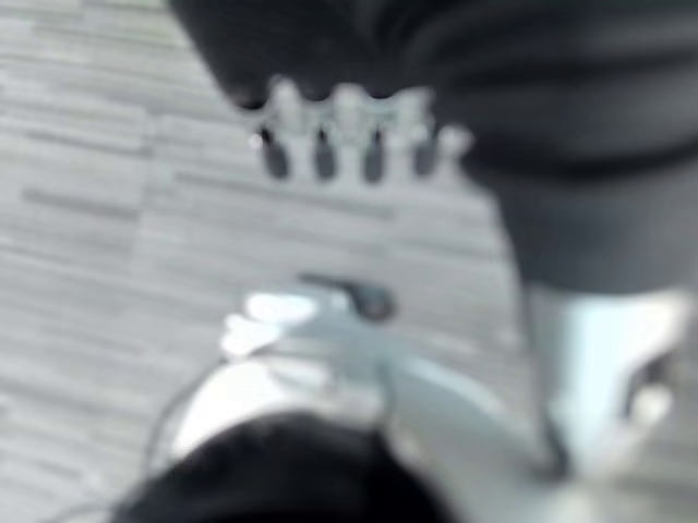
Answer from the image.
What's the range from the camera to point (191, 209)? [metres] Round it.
It's about 0.64 m away.
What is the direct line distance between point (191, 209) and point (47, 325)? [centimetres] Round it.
Around 38 cm, point to point.
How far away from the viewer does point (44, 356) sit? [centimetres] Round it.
68 cm or so.
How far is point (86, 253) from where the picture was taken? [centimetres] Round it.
Somewhere near 66 cm.
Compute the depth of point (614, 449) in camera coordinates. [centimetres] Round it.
Around 17 cm.
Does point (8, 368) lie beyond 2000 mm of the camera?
nope
